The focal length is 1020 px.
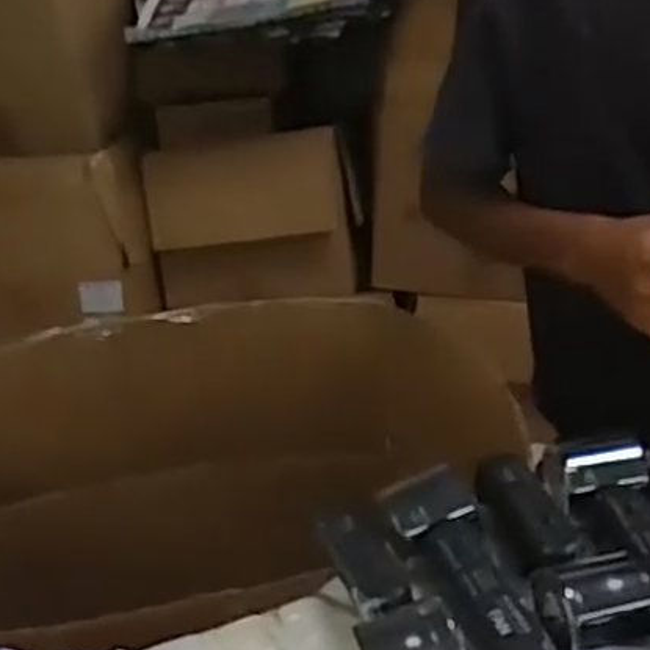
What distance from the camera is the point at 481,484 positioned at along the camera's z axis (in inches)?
26.92

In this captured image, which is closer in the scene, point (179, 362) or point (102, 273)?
point (179, 362)

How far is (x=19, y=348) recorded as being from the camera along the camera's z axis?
3.415 ft

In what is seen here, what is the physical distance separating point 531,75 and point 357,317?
0.319 m

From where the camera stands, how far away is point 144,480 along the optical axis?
121.6 cm

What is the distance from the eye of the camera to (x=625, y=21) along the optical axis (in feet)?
2.732

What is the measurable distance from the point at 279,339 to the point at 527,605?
1.842 ft

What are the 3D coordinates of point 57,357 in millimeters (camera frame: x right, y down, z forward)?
(-284, 35, 1061)

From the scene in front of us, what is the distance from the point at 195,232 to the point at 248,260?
0.369 feet

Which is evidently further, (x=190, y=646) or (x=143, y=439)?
(x=143, y=439)

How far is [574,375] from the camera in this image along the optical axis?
1.061 m

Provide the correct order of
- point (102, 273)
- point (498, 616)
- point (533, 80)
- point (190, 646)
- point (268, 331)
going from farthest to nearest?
point (102, 273)
point (268, 331)
point (533, 80)
point (190, 646)
point (498, 616)

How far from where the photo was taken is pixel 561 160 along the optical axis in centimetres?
90.3

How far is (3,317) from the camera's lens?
1926 mm

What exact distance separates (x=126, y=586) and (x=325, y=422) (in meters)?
0.343

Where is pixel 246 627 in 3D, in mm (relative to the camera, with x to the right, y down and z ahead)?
(-50, 193, 640)

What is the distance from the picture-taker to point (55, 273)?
1898 millimetres

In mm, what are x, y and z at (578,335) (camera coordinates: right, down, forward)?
(249, 12, 1047)

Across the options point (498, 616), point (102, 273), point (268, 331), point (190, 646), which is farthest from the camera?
point (102, 273)

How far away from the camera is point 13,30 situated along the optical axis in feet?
5.725

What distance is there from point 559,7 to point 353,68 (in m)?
1.032

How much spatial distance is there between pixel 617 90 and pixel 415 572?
0.442 m
